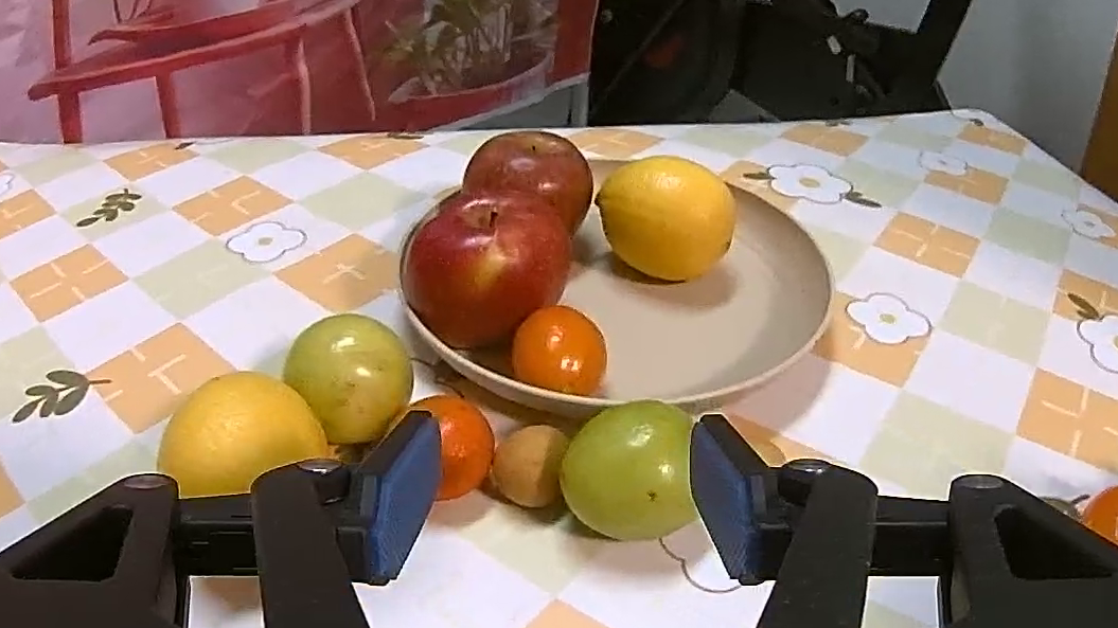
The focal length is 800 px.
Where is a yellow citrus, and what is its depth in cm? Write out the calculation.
Location: (669, 213)
Endpoints: (602, 218), (734, 218)
Span in pixels = 734 - 602 = 132 px
Real span ≈ 6.0 cm
Distance = focal length · real span / span in pixels = 800 · 6.0 / 132 = 36.4 cm
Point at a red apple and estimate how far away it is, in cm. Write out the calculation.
Location: (492, 256)
Endpoints: (415, 312), (554, 212)
Span in pixels = √((554 - 415)² + (312 - 212)²) = 171 px
Real span ≈ 6.8 cm
Distance = focal length · real span / span in pixels = 800 · 6.8 / 171 = 31.8 cm
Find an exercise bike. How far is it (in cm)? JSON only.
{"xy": [680, 36], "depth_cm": 138.8}
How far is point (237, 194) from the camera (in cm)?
44.3
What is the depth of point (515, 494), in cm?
25.4
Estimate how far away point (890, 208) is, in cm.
45.3
